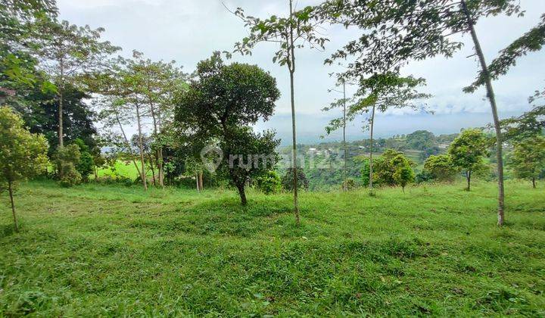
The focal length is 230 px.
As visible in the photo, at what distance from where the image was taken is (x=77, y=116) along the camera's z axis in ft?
73.3

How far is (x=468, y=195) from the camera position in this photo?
12758 mm

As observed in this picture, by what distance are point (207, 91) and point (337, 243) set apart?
22.7ft

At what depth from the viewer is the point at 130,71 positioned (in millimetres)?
17953

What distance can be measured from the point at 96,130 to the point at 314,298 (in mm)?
27828

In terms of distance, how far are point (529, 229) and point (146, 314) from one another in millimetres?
10131

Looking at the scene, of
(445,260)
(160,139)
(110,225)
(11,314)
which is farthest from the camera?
(160,139)

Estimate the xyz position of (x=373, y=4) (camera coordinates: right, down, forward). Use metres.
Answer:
(2.45, -3.76, 5.48)

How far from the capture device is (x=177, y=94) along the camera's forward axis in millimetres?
9406

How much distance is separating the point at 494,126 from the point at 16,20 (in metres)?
14.2

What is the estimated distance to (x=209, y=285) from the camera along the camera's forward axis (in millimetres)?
4359

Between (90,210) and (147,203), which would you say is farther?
(147,203)

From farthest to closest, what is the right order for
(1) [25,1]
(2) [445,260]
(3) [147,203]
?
(3) [147,203]
(2) [445,260]
(1) [25,1]

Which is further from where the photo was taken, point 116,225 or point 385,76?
point 116,225

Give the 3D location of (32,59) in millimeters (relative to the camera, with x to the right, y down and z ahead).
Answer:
(-9889, -4109, 9320)

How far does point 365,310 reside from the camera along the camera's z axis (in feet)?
11.7

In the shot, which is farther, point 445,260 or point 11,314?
point 445,260

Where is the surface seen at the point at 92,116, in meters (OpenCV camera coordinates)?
(-18.44, -4.31, 23.16)

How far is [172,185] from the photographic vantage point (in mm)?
25859

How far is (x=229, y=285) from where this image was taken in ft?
14.2

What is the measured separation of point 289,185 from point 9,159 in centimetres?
1939

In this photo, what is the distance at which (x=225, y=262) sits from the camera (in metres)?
5.23

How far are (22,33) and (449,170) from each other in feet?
101
